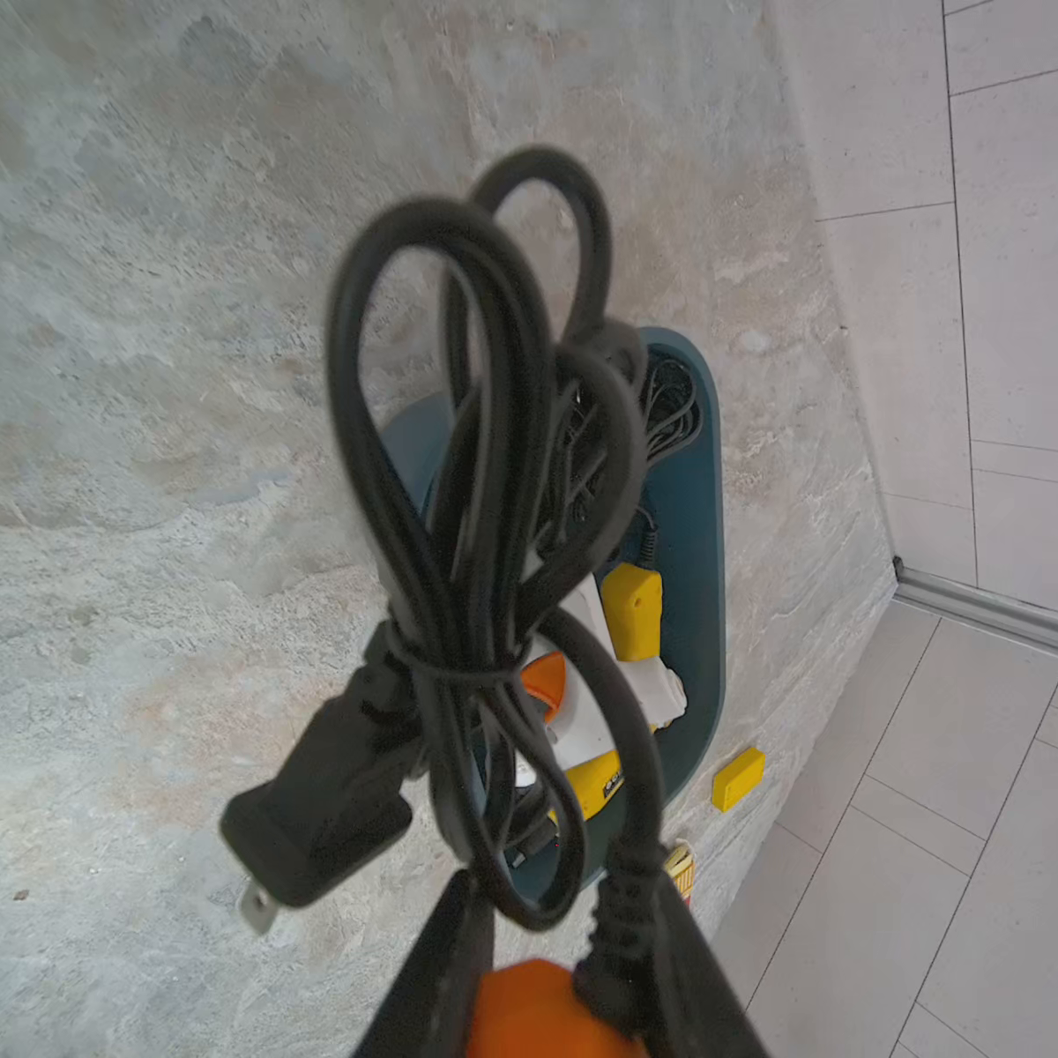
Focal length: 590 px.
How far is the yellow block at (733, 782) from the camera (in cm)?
55.6
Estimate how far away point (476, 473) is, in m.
0.078
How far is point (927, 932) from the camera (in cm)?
59.4
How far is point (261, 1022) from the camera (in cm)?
27.3
